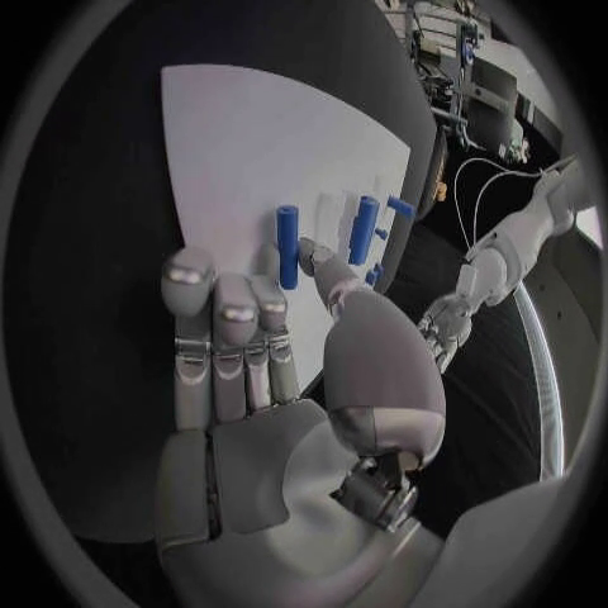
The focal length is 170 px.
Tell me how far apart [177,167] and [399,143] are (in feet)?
0.97

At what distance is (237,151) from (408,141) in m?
0.33

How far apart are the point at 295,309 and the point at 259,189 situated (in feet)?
0.36

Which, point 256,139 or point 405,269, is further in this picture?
point 405,269

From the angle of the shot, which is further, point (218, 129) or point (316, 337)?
point (316, 337)

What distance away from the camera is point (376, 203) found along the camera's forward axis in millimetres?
154

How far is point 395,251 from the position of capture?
51.1 cm

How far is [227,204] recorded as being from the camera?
8.7 centimetres

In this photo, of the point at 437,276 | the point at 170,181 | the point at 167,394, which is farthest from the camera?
the point at 437,276

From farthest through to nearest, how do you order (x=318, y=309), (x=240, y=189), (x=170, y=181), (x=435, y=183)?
1. (x=435, y=183)
2. (x=318, y=309)
3. (x=240, y=189)
4. (x=170, y=181)

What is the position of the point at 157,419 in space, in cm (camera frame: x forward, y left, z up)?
(11.2, 13.2, -8.7)

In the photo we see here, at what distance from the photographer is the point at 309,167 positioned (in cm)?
11.3

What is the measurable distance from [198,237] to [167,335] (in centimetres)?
5.8

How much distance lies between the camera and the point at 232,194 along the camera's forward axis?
86mm

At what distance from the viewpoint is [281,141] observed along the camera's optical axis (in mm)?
89

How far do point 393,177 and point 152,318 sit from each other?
0.33 metres

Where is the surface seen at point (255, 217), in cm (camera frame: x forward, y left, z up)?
(10.3, 2.8, 4.5)

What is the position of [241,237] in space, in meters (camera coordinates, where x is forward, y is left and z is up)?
(0.103, 0.037, 0.034)

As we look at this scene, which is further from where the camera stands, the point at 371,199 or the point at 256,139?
the point at 371,199

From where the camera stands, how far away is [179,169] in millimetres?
60

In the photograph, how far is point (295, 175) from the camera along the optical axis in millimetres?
109

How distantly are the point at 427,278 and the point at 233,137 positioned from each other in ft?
6.04

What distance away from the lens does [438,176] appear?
1.02 metres
